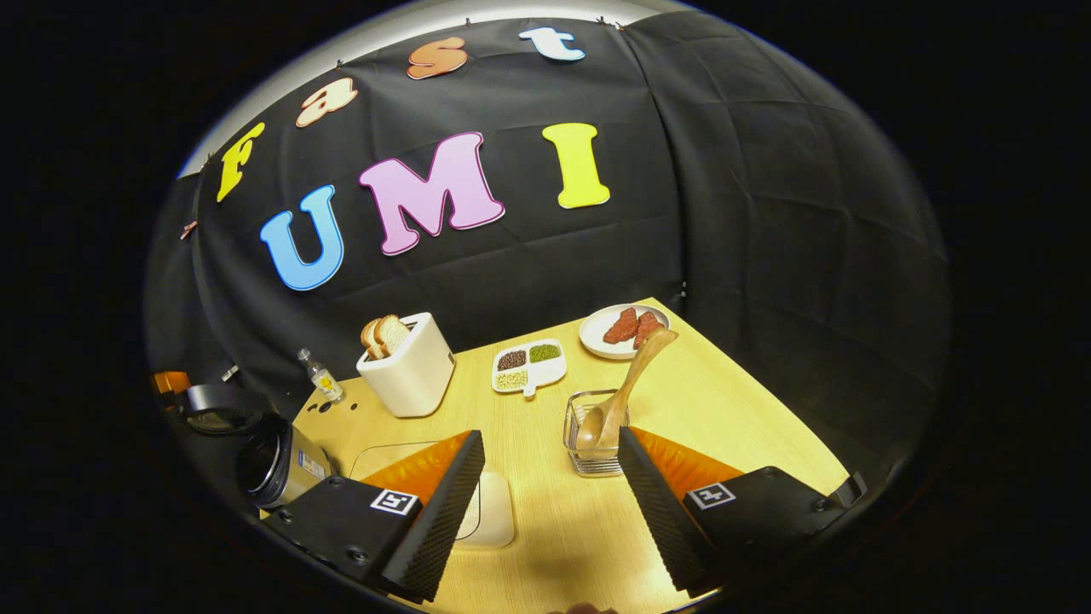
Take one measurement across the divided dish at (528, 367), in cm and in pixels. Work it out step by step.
Physical size ~ 16.0 cm
Edges: (491, 379), (565, 360)
Size in pixels = sqrt((565 - 491)**2 + (379 - 360)**2) = 76 px
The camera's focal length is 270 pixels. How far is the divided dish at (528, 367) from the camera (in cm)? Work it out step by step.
Distance = focal length * physical size / size in pixels = 270 * 16.0 / 76 = 56.8 cm
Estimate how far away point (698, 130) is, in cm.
58.6
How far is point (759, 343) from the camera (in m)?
0.707
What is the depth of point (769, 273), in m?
0.611
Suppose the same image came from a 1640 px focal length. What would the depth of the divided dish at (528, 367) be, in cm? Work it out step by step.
Distance = focal length * physical size / size in pixels = 1640 * 16.0 / 76 = 345.3 cm
